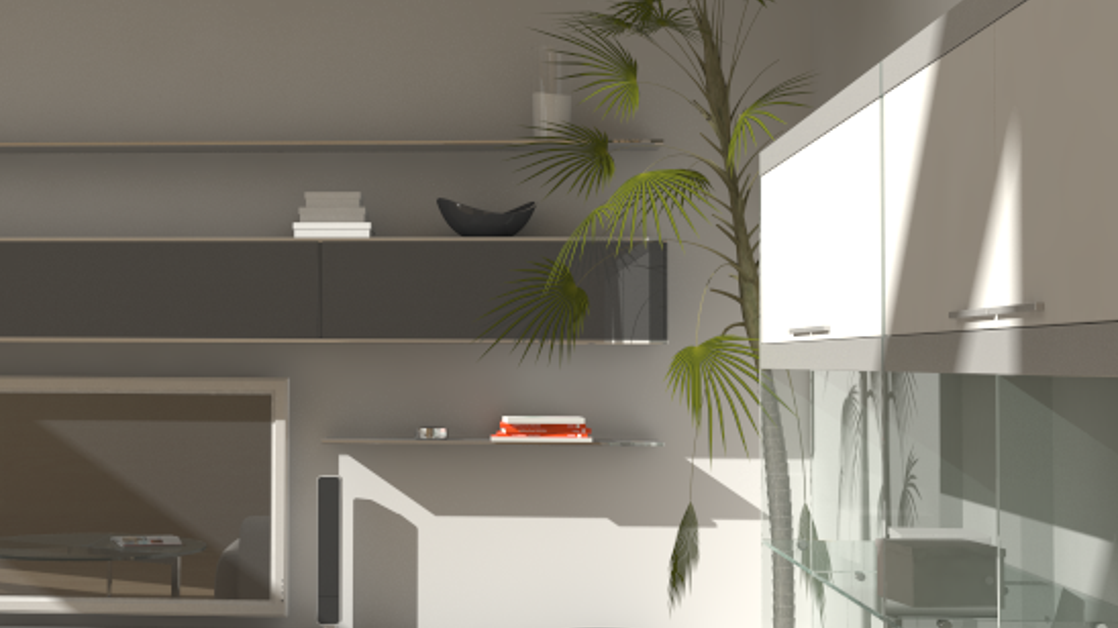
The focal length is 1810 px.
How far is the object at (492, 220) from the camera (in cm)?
548.2
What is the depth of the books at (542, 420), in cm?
545.6
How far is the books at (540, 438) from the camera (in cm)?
546.3
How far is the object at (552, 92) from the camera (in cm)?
552.4
